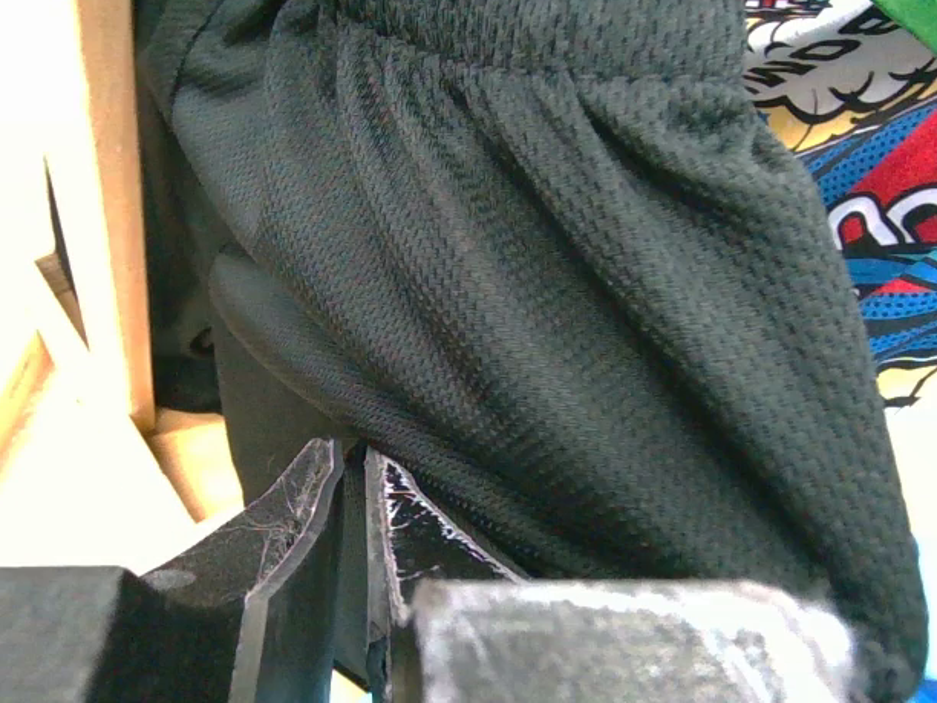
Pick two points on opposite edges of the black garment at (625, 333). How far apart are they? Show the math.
Actual span: about 13.3 cm
Edges: (233, 333), (864, 333)
Span in the image = 864 - 233 = 631 px
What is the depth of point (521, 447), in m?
0.116
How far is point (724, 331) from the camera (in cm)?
10.2
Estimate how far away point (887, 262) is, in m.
0.265
